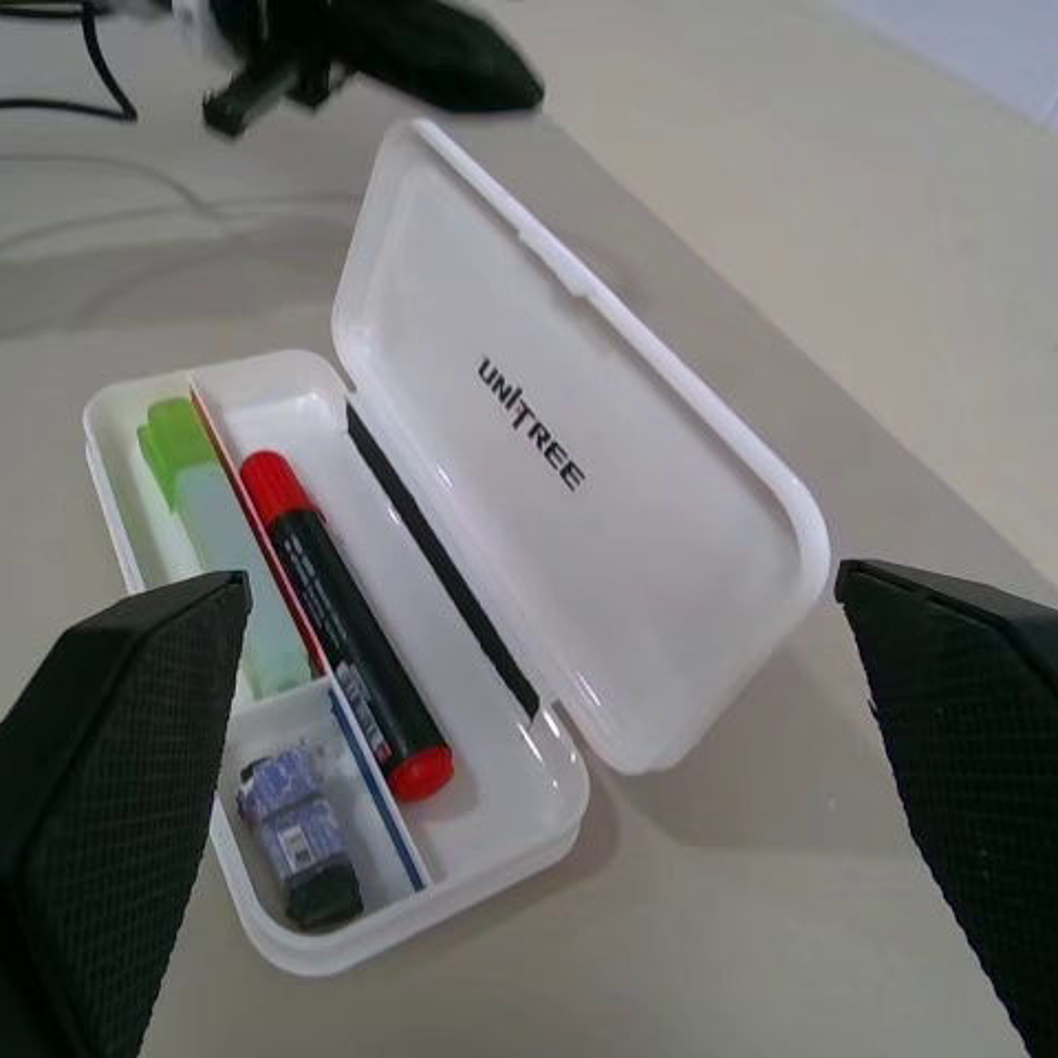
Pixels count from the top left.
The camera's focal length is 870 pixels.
Query: Which way must the camera pan, right or left, for the green marker at (x=177, y=452) to leave the frame without ever passing the middle?
Result: right
Query: Which way, right or left, is the wrong direction to pan the camera to centre the green marker at (x=177, y=452)?
Result: right
Query: If the image were flipped only top to bottom, which side of the red marker at (x=393, y=717) would the lid at (x=633, y=538) be on, left or right?
Result: right
Query: Viewing this photo the right way up, on which side of the lid at (x=633, y=538) does the red marker at (x=393, y=717) appear: left or right?
Result: left
